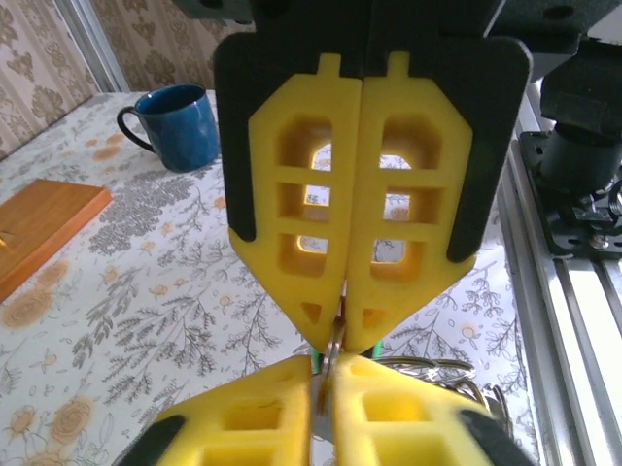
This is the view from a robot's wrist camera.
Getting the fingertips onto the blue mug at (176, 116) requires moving 6.4 inches left, 0.2 inches up and 15.0 inches forward.
